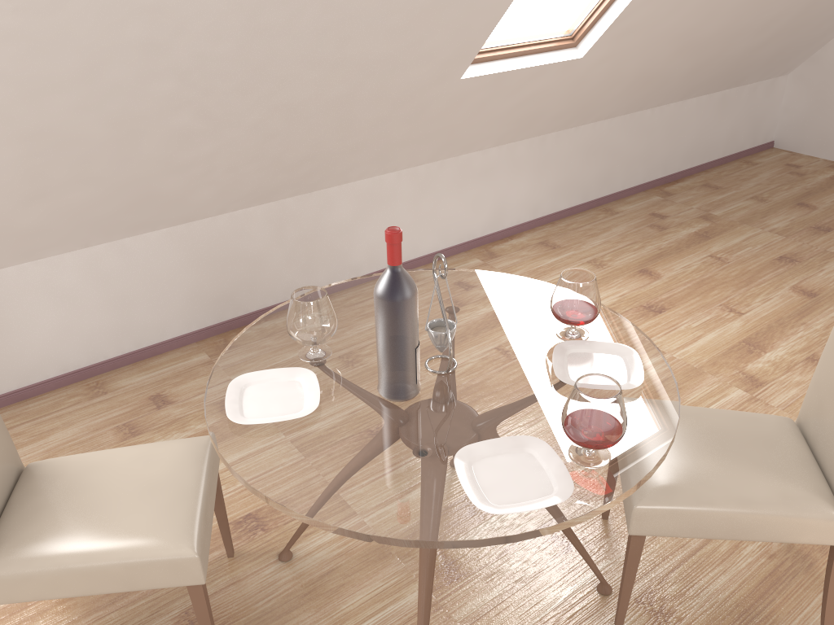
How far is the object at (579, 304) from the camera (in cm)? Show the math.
Endpoints: (575, 268), (575, 340)
Real size: about 19.8 cm
Apparent size = 340 - 268 = 72 px
Focal length: about 720 px
Distance = focal length * real size / apparent size = 720 * 19.8 / 72 = 198.0 cm
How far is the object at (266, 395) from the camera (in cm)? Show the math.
Endpoints: (224, 402), (319, 389)
Real size: about 23.5 cm
Apparent size = sqrt((319 - 224)^2 + (402 - 389)^2) = 96 px
Distance = focal length * real size / apparent size = 720 * 23.5 / 96 = 176.2 cm
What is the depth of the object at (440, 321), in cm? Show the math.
Endpoints: (442, 253), (440, 374)
Real size: about 30.5 cm
Apparent size = sqrt((442 - 440)^2 + (374 - 253)^2) = 121 px
Distance = focal length * real size / apparent size = 720 * 30.5 / 121 = 181.5 cm
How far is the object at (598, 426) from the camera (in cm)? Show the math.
Endpoints: (594, 373), (594, 466)
Real size: about 19.8 cm
Apparent size = 466 - 373 = 93 px
Distance = focal length * real size / apparent size = 720 * 19.8 / 93 = 153.3 cm
